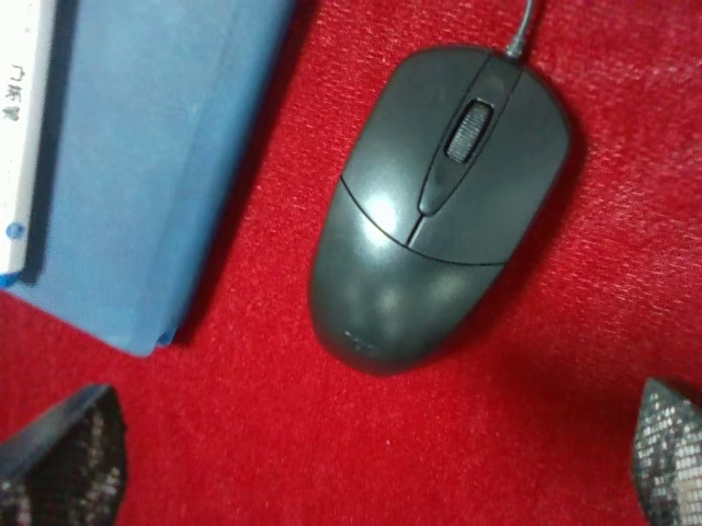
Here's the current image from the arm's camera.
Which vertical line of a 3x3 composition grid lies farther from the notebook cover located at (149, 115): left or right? right
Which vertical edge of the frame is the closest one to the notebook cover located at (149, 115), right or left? left
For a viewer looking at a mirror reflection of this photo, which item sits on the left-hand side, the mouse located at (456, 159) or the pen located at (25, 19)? the mouse
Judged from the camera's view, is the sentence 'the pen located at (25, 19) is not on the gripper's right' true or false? true
